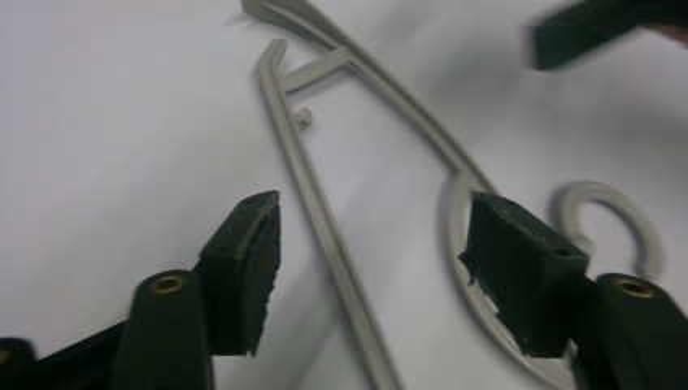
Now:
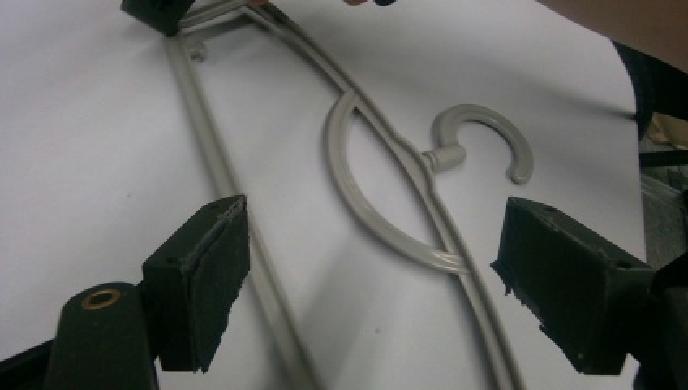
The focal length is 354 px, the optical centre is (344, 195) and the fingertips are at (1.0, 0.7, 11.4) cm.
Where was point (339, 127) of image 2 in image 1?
[457, 214]
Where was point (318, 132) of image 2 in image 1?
[433, 219]
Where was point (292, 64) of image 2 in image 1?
[399, 132]
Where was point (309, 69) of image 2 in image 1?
[417, 138]
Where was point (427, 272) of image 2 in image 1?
out of view
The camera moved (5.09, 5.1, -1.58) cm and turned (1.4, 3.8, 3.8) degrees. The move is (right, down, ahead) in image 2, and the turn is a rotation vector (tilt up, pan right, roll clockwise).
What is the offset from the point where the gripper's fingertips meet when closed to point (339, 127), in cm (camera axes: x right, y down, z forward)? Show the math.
In image 1: (457, 214)
Lens distortion: small
Without the rotation = (457, 214) rotated by (-1.4, -3.8, -3.8) degrees = (433, 216)
Shift in x = 433 - 339 = 94 px
Pixels from centre = 433 - 344 = 89 px
Depth = (focal length · move right - pixels from centre · move ahead) / shift = (354 · 5.09 - 89 · (-1.58)) / 94 = (1801.86 - (-140.62)) / 94 = 1942.48 / 94 = 20.7 cm
Right of the camera = (x - centre x) · depth / focal length = (339 - 344) · 20.7 / 354 = -0.3 cm
Down from the camera = (y - centre y) · depth / focal length = (127 - 195) · 20.7 / 354 = -4.0 cm
From the fingertips = (right, down, depth) - fingertips = (-0.3, -4.0, 20.7) - (1.0, 0.7, 11.4) = (-1.3, -4.7, 9.3) cm
Between the fingers? no
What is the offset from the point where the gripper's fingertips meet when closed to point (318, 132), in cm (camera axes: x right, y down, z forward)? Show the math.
In image 1: (433, 219)
Lens distortion: small
Without the rotation = (433, 219) rotated by (-1.4, -3.8, -3.8) degrees = (410, 222)
Shift in x = 410 - 318 = 92 px
Pixels from centre = 410 - 344 = 66 px
Depth = (focal length · move right - pixels from centre · move ahead) / shift = (354 · 5.09 - 66 · (-1.58)) / 92 = (1801.86 - (-104.28)) / 92 = 1906.14 / 92 = 20.7 cm
Right of the camera = (x - centre x) · depth / focal length = (318 - 344) · 20.7 / 354 = -1.5 cm
Down from the camera = (y - centre y) · depth / focal length = (132 - 195) · 20.7 / 354 = -3.7 cm
From the fingertips = (right, down, depth) - fingertips = (-1.5, -3.7, 20.7) - (1.0, 0.7, 11.4) = (-2.5, -4.4, 9.3) cm
Between the fingers? no
